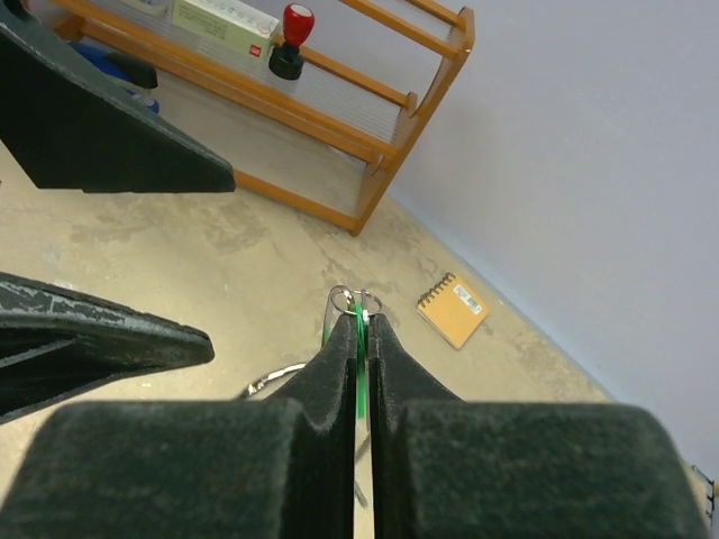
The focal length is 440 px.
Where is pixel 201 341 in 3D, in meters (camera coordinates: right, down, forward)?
(-0.048, 0.019, 0.128)

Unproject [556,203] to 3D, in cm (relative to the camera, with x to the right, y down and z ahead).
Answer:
(26.7, -10.1, 61.9)

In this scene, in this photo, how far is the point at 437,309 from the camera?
0.625m

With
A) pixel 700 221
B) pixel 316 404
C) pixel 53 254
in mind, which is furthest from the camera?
pixel 700 221

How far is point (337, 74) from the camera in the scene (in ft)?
1.963

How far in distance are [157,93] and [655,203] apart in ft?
2.310

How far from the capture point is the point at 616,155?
0.547 meters

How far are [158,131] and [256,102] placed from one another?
23.78 inches

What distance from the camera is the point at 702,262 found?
546 millimetres

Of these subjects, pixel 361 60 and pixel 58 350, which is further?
pixel 361 60

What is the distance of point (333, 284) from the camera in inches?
23.17

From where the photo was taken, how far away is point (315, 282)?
57.7 cm

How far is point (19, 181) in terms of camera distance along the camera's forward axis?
490 millimetres

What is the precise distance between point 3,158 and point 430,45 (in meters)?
0.491

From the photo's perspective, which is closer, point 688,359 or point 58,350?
point 58,350

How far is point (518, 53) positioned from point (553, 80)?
5.6cm

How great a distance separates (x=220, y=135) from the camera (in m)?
0.659
